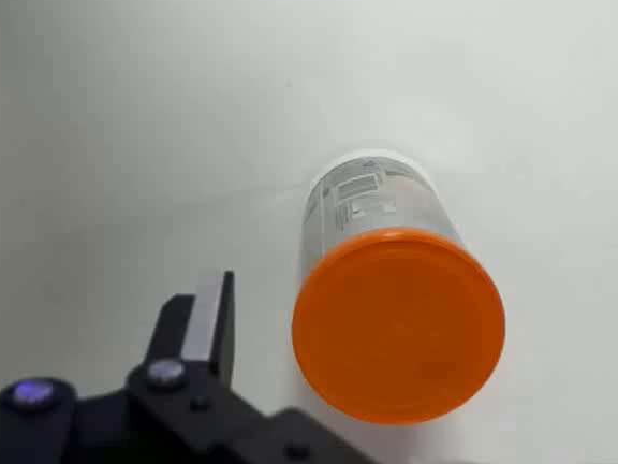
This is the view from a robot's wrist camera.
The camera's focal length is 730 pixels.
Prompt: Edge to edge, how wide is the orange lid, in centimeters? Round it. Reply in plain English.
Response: It measures about 8cm.

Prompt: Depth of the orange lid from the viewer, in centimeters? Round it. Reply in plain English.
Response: It's about 27cm away.

